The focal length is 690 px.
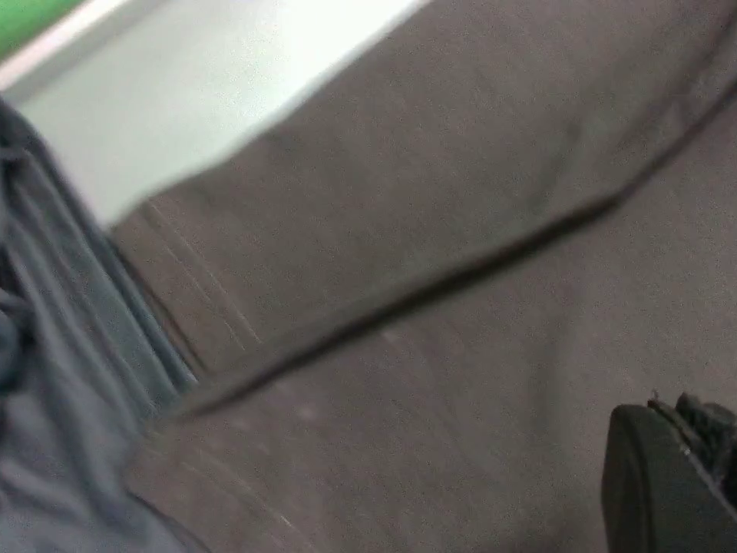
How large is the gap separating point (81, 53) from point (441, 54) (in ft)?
0.49

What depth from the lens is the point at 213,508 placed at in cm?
24.1

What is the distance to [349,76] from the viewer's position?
281mm

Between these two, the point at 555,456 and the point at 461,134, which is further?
the point at 461,134

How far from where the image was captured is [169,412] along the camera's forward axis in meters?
0.25

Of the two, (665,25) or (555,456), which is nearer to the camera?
(555,456)

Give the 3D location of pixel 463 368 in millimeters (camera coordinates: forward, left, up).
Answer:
(244, -34, -33)

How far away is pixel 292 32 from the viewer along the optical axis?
287 millimetres

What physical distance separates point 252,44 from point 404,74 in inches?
2.47

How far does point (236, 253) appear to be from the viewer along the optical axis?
10.52 inches

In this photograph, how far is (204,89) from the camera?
0.933 ft

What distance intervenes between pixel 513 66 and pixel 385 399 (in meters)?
0.14

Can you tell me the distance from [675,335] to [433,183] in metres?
0.10

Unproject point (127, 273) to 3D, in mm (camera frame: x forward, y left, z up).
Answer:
(267, 90, 1)

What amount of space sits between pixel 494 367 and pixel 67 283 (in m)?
0.16

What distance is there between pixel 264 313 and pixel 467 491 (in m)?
0.10

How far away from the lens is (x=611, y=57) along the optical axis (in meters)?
0.27

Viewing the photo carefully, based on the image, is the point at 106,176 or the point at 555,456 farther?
the point at 106,176

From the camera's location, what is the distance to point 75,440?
0.25 metres

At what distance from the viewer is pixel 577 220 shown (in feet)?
0.85

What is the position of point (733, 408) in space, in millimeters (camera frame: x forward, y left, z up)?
(231, -124, -45)
